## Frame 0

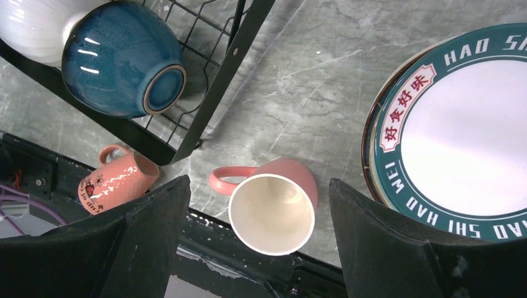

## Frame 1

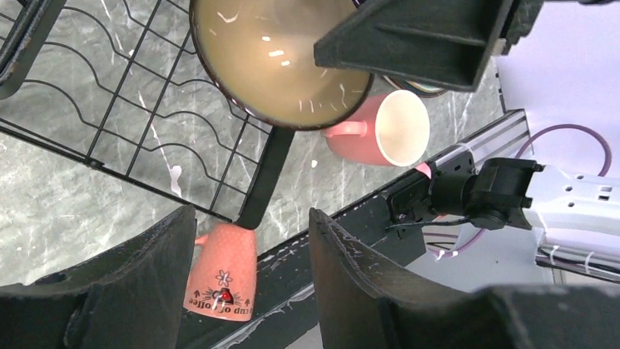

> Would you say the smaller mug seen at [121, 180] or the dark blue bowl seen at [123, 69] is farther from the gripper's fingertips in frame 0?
the smaller mug
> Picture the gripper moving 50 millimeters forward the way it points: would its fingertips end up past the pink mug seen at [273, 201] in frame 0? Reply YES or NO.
NO
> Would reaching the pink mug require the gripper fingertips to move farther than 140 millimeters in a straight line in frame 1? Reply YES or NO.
YES
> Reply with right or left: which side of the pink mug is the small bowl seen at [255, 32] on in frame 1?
left
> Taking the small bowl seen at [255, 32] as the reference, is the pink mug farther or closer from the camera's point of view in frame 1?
farther
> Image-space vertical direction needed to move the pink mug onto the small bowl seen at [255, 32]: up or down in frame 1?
up
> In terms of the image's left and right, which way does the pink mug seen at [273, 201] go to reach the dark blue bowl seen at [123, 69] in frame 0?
left
